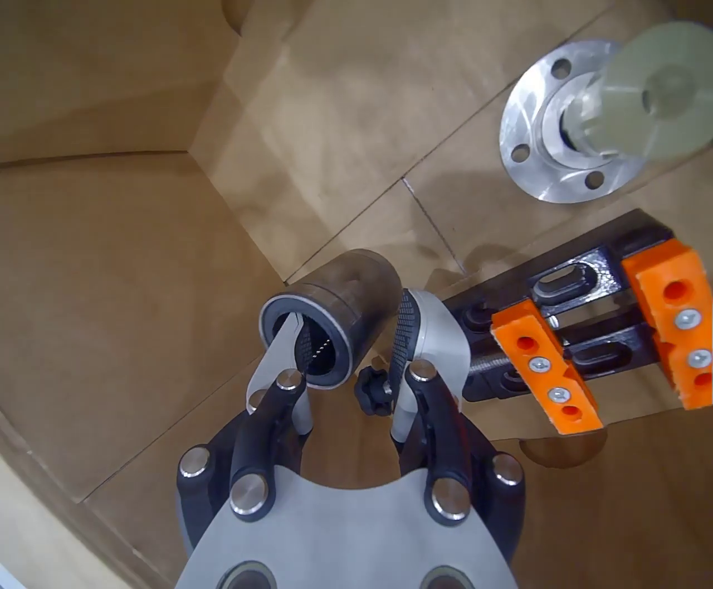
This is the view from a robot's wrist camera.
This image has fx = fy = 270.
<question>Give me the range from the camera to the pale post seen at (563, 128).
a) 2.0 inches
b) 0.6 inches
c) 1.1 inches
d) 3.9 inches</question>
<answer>d</answer>
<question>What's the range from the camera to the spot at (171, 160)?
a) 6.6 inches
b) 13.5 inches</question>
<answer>a</answer>
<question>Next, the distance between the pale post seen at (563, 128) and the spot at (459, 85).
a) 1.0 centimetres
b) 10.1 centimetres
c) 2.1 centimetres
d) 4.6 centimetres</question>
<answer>d</answer>
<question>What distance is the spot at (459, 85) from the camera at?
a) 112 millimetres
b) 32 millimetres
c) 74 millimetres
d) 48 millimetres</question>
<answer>a</answer>
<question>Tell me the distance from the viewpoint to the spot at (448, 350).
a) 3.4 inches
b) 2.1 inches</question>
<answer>a</answer>
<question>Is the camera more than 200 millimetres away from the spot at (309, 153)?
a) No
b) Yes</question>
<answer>a</answer>
